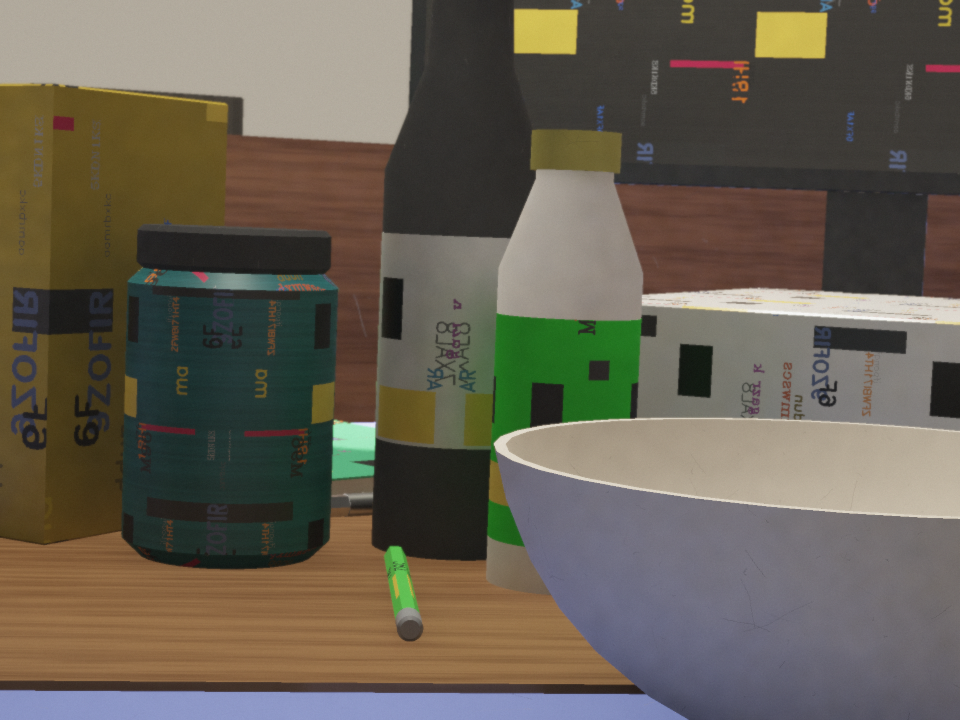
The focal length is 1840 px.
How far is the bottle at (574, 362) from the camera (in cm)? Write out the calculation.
Physical span ≈ 4.7 cm
Opposite edges: (495, 359), (638, 365)
Span in the image = √((638 - 495)² + (365 - 359)²) = 143 px
Depth = focal length · physical span / span in the image = 1840 · 4.7 / 143 = 60.5 cm
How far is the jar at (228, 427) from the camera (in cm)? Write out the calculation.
Physical span ≈ 11.4 cm
Opposite edges: (225, 568), (234, 227)
Span in the image = √((234 - 225)² + (568 - 227)²) = 341 px
Depth = focal length · physical span / span in the image = 1840 · 11.4 / 341 = 61.5 cm
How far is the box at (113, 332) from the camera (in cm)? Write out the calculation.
Physical span ≈ 16.2 cm
Opposite edges: (113, 532), (114, 90)
Span in the image = √((114 - 113)² + (532 - 90)²) = 442 px
Depth = focal length · physical span / span in the image = 1840 · 16.2 / 442 = 67.4 cm
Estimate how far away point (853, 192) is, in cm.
102.5
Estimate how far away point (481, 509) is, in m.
0.654
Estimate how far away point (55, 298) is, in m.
0.646
